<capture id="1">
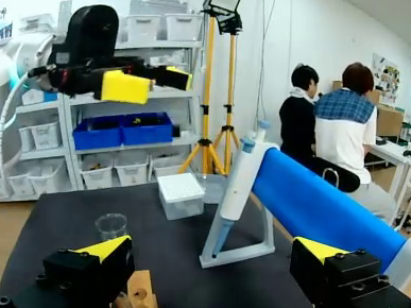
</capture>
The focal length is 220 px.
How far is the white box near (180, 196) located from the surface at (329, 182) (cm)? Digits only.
87.4
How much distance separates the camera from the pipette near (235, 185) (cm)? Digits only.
29.5
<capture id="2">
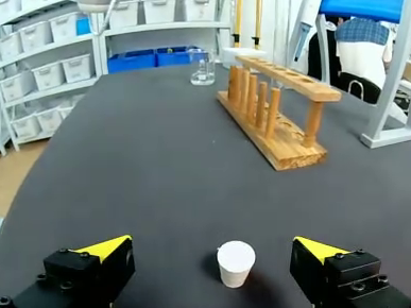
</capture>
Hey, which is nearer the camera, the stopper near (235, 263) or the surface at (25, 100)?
stopper near (235, 263)
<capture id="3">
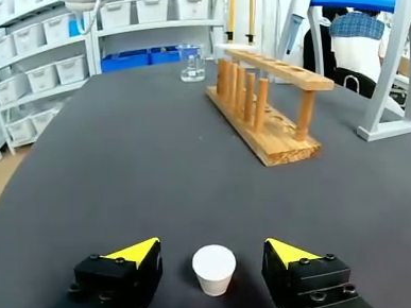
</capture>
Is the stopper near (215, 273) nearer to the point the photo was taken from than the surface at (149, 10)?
yes
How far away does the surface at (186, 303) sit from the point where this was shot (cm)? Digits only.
10.4
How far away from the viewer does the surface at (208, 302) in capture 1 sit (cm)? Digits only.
33.2
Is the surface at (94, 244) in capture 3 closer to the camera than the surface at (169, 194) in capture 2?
yes
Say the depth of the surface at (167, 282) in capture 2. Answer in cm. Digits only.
12.6
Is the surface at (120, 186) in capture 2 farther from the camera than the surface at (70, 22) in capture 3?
no
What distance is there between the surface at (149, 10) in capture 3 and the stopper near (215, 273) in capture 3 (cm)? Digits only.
198.7
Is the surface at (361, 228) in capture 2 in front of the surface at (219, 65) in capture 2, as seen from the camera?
yes
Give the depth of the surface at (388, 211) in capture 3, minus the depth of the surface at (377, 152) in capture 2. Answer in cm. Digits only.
-10.9
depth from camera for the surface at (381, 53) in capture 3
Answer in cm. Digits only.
90.8
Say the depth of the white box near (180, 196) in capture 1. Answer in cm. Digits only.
55.3
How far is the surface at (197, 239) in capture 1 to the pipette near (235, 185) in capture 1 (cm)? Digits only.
25.8
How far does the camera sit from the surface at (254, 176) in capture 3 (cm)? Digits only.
20.0
